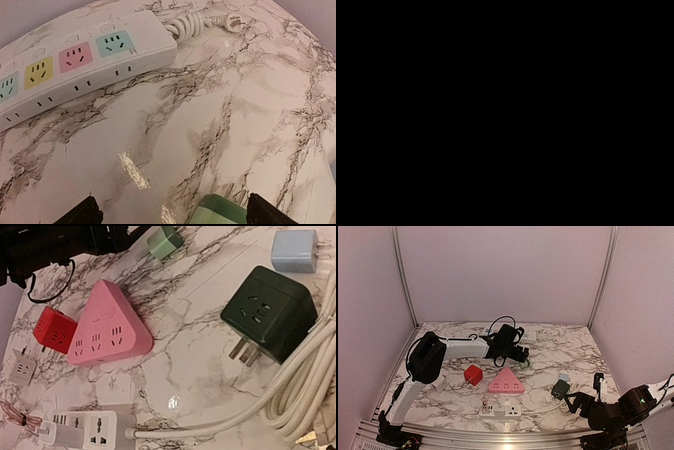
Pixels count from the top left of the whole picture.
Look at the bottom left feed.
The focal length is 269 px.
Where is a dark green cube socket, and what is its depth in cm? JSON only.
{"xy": [267, 313], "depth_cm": 19.5}
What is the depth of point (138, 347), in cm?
31.3
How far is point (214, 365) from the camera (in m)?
0.272
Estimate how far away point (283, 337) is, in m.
0.194
